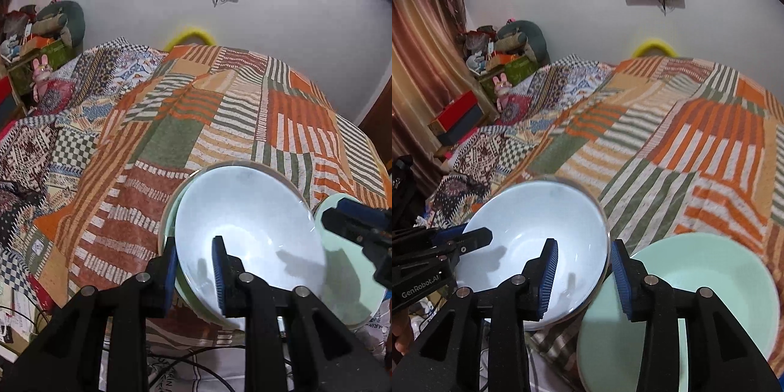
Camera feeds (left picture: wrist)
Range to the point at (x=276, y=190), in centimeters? 16.4 centimeters
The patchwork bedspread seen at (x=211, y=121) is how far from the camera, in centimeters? 29.8 centimeters
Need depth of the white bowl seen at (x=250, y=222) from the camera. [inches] 6.4 inches
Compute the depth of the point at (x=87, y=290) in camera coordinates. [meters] 0.063 meters
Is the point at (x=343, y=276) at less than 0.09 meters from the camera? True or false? False
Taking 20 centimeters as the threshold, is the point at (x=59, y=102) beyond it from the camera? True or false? True
